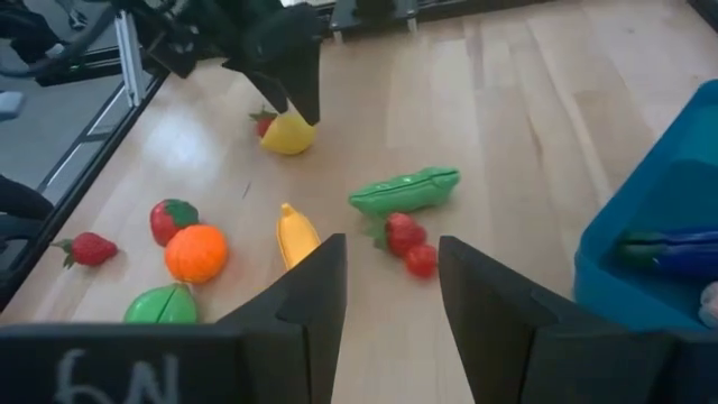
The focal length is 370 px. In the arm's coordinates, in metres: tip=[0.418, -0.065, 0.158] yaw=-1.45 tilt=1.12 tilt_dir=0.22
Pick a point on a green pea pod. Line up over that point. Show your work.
Green pea pod: pixel (415, 191)
Spot straight below the gripper: below the picture
Gap right in the picture ~ 0.009 m
Gap up in the picture ~ 0.152 m
Picture right, in the arm's axes = (cos(yaw), sin(yaw)) = (cos(-1.45), sin(-1.45)) = (0.121, -0.993)
Picture up, in the arm's axes = (-sin(yaw), cos(yaw)) = (0.993, 0.121)
Move = gap right * picture right + gap up * picture up = 0.009 * (0.121, -0.993) + 0.152 * (0.993, 0.121) = (0.152, 0.009) m
New position = tip + move = (0.418, -0.065) + (0.152, 0.009) = (0.570, -0.056) m
Length of the move = sqrt(0.152**2 + 0.009**2) = 0.152 m
Lined up before moving (within 0.02 m)? 0.152 >= 0.02, so no
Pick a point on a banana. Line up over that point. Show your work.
Banana: pixel (297, 237)
Spot straight below the gripper: below the picture
Gap right in the picture ~ -0.088 m
Gap up in the picture ~ 0.116 m
Picture right, in the arm's axes = (cos(yaw), sin(yaw)) = (cos(-1.45), sin(-1.45)) = (0.121, -0.993)
Picture up, in the arm's axes = (-sin(yaw), cos(yaw)) = (0.993, 0.121)
Move = gap right * picture right + gap up * picture up = -0.088 * (0.121, -0.993) + 0.116 * (0.993, 0.121) = (0.105, 0.101) m
New position = tip + move = (0.418, -0.065) + (0.105, 0.101) = (0.523, 0.036) m
Length of the move = sqrt(0.105**2 + 0.101**2) = 0.146 m
Lined up before moving (within 0.02 m)? 0.146 >= 0.02, so no
